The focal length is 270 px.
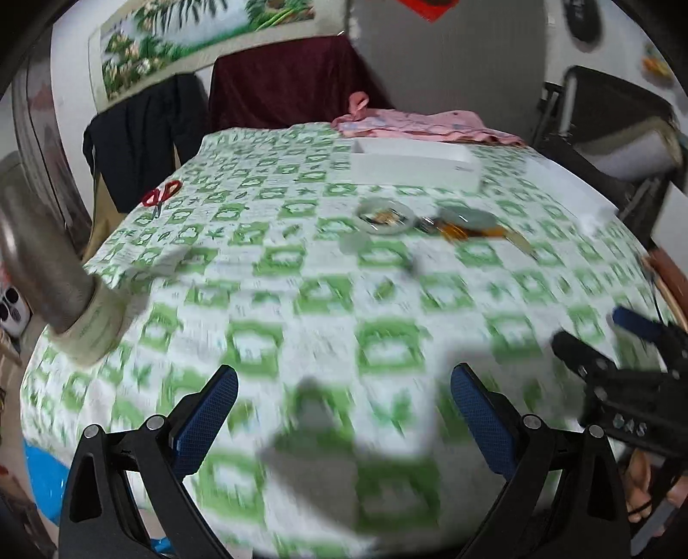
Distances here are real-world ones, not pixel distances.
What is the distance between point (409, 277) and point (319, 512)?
18.1 centimetres

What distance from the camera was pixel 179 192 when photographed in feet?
1.297

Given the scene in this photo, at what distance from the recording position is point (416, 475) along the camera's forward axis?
0.112 meters

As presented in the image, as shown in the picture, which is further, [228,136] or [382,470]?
[228,136]

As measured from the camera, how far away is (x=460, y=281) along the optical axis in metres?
0.208

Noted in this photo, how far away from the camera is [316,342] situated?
17.5 centimetres

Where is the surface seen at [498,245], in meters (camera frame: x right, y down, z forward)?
(0.162, -0.050, 0.244)

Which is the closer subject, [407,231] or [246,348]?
[246,348]

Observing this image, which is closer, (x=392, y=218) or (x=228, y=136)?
(x=392, y=218)

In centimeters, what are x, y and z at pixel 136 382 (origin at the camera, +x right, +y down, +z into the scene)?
(-16.3, 7.0, 14.9)

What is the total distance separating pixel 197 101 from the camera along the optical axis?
0.645m

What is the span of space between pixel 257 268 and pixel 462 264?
18.6cm

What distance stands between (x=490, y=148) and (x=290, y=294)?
1.990 feet

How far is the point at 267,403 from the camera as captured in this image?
14.7 cm

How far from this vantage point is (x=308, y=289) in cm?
20.8

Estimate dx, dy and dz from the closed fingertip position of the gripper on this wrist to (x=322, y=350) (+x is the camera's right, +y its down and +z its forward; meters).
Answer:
(-0.015, 0.003, 0.040)

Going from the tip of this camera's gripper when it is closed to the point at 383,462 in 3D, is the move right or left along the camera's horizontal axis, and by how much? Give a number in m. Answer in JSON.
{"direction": "right", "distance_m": 0.020}

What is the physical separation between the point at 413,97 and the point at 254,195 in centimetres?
78.8

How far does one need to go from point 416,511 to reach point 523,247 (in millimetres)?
269

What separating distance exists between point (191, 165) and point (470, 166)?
0.592 metres

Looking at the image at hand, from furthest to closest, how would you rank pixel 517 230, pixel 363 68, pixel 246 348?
1. pixel 363 68
2. pixel 517 230
3. pixel 246 348

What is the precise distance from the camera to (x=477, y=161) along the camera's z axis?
313 mm

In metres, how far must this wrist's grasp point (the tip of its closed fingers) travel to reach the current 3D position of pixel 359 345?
0.042

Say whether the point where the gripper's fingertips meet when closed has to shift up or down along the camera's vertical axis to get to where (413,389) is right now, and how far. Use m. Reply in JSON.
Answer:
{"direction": "down", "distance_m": 0.023}

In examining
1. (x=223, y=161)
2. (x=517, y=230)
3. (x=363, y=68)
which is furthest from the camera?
(x=363, y=68)

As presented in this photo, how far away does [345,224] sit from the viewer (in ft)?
0.895

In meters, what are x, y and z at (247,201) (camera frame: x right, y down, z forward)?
(-0.133, -0.123, 0.325)
